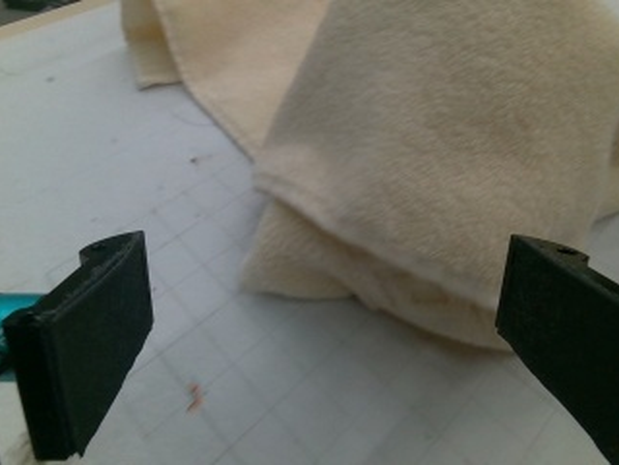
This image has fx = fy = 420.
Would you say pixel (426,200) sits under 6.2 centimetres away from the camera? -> no
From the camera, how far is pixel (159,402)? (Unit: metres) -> 0.157 metres
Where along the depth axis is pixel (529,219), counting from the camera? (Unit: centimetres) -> 15.2 centimetres
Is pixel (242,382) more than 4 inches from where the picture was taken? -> yes
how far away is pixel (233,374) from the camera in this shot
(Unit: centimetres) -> 16.5 centimetres
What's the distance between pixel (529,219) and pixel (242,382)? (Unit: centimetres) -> 12.2 centimetres
